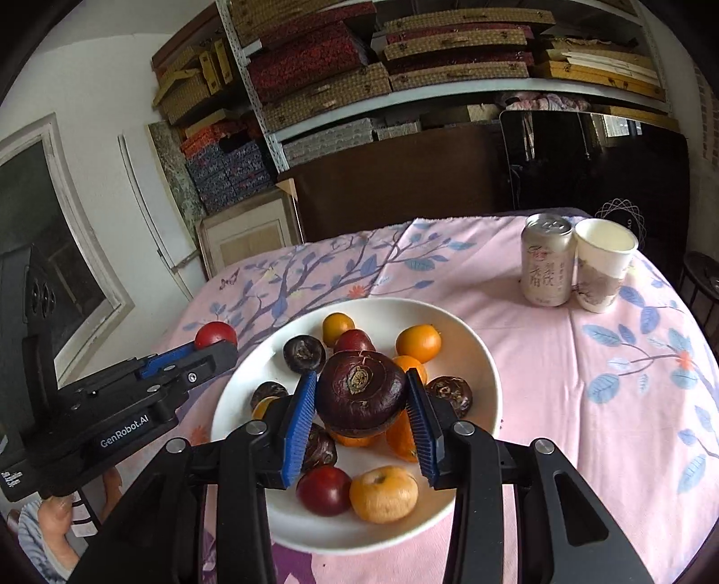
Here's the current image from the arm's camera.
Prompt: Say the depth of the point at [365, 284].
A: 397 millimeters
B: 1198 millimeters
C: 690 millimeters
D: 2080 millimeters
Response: A

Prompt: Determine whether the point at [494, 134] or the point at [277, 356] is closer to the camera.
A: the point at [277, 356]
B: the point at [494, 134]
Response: A

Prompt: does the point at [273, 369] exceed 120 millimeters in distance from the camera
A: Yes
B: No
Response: A

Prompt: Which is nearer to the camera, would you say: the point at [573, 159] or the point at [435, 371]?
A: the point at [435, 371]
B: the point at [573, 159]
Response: A

